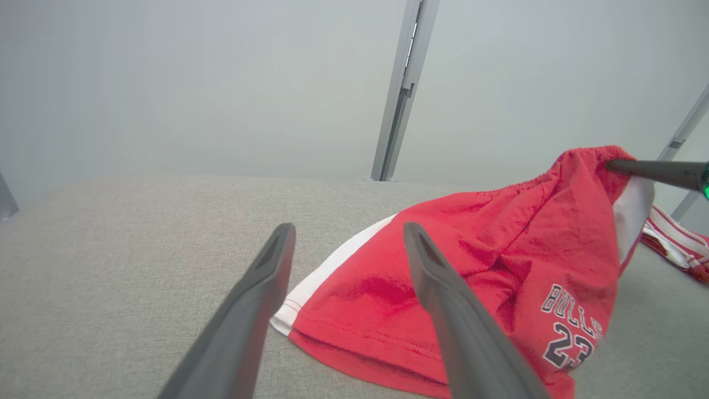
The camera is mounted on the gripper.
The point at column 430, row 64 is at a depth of 26 inches.
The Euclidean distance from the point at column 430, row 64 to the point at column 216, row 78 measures 20 inches.
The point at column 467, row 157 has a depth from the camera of 32 inches.
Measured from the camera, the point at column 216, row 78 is 24 inches away.
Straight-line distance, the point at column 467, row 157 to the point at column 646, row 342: 25 inches.
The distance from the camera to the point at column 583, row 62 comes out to 28 inches.
